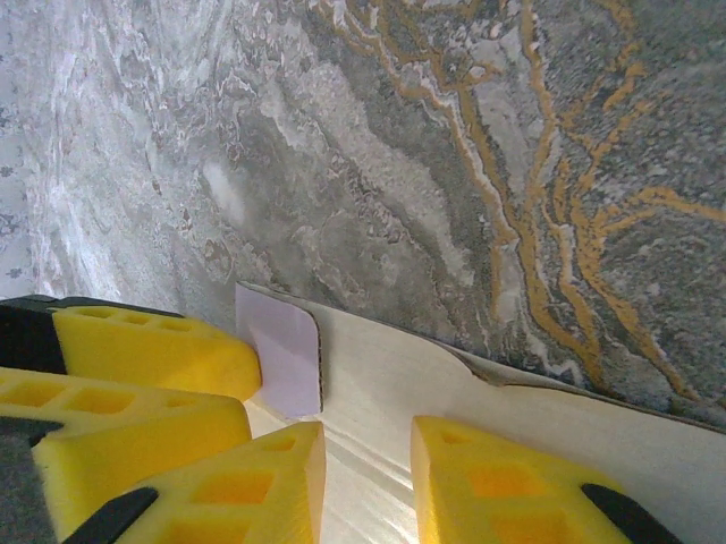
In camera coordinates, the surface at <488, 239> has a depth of 8.3 cm.
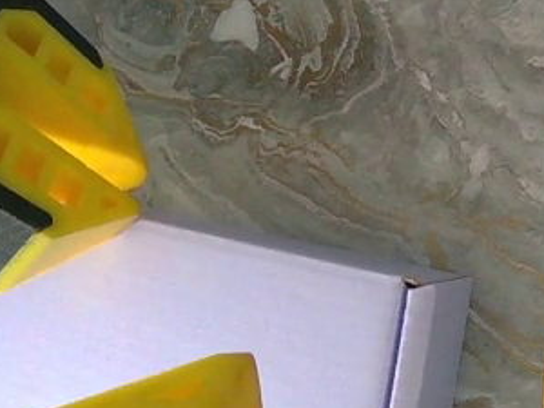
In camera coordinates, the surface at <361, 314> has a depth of 18.0 cm.
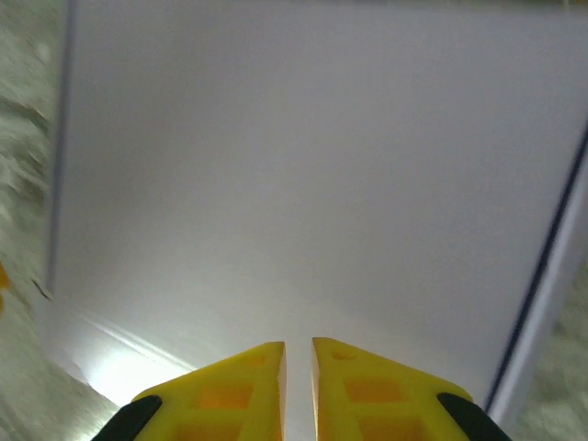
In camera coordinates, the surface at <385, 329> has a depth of 15.1 cm.
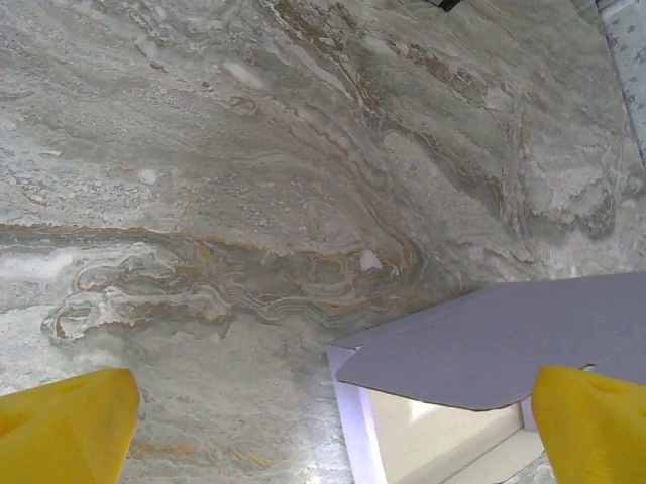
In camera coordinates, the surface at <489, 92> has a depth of 47.0 cm.
